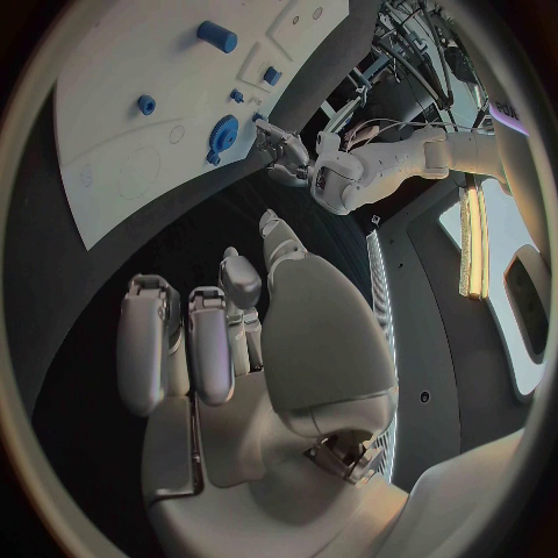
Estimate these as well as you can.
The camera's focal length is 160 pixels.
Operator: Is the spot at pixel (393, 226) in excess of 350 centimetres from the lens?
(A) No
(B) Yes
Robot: (A) No
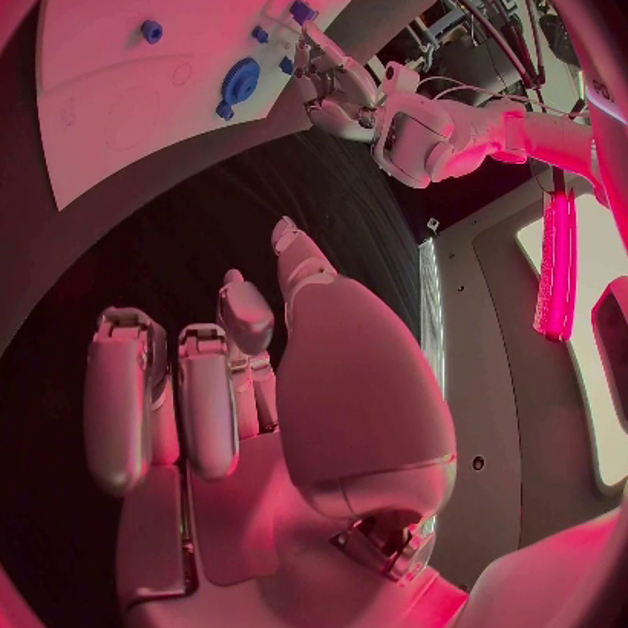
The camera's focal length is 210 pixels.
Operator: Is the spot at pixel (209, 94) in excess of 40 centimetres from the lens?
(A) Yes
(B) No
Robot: (B) No
